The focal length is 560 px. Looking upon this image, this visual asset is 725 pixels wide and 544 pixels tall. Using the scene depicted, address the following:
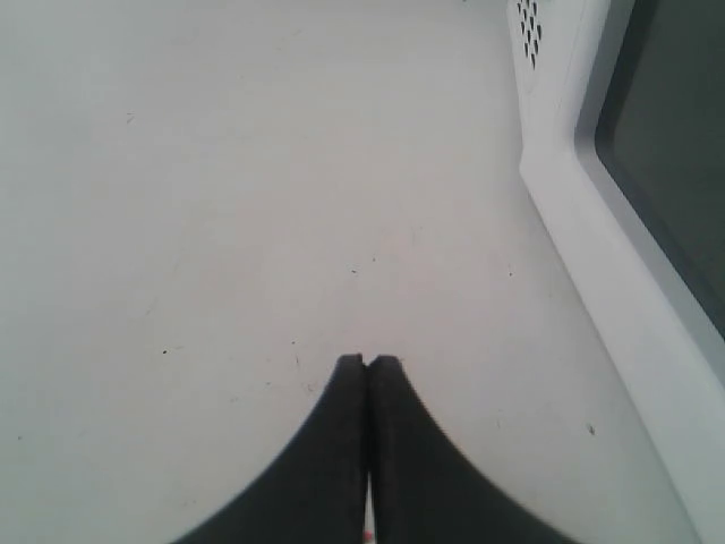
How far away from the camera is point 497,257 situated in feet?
1.081

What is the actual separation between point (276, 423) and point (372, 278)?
3.97 inches

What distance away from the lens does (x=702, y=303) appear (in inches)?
8.64

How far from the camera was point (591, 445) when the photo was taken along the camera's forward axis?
242 millimetres

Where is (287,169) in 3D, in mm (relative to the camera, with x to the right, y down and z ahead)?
(-53, -55, 399)

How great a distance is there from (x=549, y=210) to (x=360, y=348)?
0.144m

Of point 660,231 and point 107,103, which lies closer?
point 660,231

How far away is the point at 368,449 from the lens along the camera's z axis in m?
0.093

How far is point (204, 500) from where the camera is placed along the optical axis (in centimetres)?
22.5

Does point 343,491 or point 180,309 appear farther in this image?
point 180,309

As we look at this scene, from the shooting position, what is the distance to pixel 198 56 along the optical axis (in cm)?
53.9

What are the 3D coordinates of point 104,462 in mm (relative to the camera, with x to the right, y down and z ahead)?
(-108, 91, 238)

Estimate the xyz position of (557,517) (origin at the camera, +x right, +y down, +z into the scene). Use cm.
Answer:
(7.7, 10.5, 22.0)

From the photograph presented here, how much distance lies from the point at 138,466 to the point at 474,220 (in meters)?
0.231

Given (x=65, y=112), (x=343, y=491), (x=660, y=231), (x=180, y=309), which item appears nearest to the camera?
(x=343, y=491)

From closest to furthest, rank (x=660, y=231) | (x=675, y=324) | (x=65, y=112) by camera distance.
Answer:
(x=675, y=324) → (x=660, y=231) → (x=65, y=112)

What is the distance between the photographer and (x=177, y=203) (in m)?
0.369

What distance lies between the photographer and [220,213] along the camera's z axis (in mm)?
361

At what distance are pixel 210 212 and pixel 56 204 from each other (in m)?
0.102

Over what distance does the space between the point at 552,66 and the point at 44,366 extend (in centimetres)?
30.8

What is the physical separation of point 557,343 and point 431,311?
2.57 inches

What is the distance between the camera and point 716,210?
0.218 m

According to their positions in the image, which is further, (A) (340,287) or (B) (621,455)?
(A) (340,287)
